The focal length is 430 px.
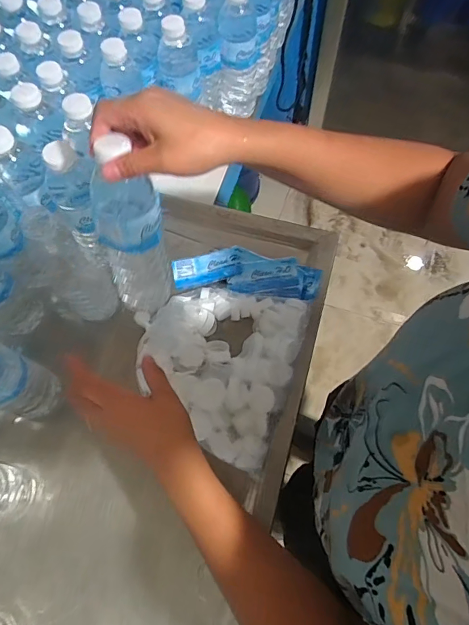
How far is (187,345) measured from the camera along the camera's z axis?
0.543 metres

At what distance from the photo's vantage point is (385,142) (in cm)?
39.9

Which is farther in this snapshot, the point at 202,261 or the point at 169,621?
the point at 202,261

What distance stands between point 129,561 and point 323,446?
0.252 m

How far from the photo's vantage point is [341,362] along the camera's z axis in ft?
4.671

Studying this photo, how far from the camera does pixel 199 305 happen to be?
55.7cm

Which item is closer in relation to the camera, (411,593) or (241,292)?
(411,593)

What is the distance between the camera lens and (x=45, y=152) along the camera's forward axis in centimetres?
43.3

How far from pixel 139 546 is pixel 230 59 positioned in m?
0.690

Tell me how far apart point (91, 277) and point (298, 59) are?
1.063 meters

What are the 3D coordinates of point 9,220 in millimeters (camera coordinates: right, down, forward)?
(-256, -105, 486)

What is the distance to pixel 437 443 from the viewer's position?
0.287 meters

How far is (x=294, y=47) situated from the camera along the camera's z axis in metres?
1.213

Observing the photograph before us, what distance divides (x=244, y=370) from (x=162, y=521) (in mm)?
200

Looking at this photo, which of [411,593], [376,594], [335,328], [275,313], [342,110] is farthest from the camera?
[342,110]

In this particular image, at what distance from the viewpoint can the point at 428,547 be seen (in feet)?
0.826

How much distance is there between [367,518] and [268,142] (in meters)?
0.304

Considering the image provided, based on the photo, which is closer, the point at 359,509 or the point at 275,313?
the point at 359,509

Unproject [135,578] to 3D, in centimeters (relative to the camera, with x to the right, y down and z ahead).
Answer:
(-10.8, 29.1, 46.6)

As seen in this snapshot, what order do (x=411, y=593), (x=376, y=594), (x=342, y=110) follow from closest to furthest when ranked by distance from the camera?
(x=411, y=593) < (x=376, y=594) < (x=342, y=110)

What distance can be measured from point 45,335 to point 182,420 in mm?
351

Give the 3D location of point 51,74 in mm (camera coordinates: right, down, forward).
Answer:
(-235, -306, 547)

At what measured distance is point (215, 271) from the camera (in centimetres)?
60.7
